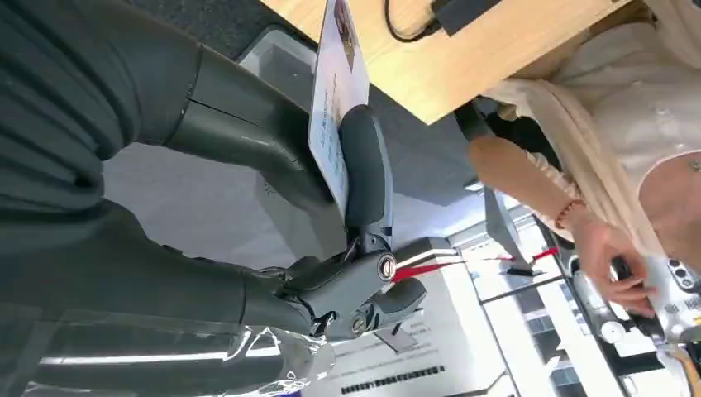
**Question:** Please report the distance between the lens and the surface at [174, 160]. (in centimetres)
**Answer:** About 178.4 cm

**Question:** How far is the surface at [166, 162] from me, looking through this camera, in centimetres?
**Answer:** About 178.0 cm

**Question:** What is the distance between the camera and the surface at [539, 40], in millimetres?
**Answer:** About 516 mm

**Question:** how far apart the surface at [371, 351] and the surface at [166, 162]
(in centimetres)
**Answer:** About 398.2 cm

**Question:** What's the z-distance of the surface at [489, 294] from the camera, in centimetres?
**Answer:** About 553.5 cm

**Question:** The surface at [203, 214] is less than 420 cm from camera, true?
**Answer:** Yes

